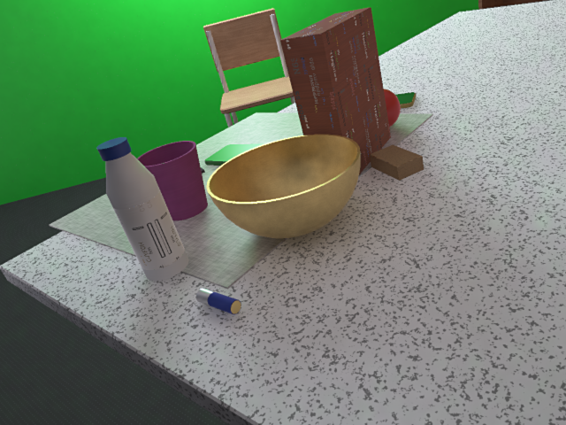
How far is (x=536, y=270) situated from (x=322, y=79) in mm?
322

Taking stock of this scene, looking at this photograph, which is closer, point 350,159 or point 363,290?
point 363,290

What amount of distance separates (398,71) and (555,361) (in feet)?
2.946

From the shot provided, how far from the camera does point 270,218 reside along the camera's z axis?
0.482 m

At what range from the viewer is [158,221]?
511 mm

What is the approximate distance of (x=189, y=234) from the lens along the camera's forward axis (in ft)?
2.030

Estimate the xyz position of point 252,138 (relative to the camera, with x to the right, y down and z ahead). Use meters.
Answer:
(-0.058, -0.141, 0.907)

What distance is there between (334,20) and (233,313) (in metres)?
0.397

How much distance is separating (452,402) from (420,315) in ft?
0.287

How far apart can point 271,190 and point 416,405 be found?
36.4 centimetres

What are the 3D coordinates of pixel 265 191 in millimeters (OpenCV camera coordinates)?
(-22, -27, 621)

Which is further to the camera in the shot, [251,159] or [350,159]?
[251,159]

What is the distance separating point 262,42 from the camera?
279.3cm

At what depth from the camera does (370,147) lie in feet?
2.203

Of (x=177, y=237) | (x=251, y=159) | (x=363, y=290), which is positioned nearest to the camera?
(x=363, y=290)

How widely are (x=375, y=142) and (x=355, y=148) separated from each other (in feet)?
0.498

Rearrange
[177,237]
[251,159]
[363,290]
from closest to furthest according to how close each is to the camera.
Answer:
[363,290] → [177,237] → [251,159]

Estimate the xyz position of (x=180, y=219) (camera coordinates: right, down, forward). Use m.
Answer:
(-0.140, 0.009, 0.661)

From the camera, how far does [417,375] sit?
1.096ft

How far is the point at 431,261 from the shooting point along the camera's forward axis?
1.456 ft

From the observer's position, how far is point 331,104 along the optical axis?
582 millimetres

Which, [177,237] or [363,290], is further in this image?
[177,237]

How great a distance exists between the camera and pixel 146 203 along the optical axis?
0.498m
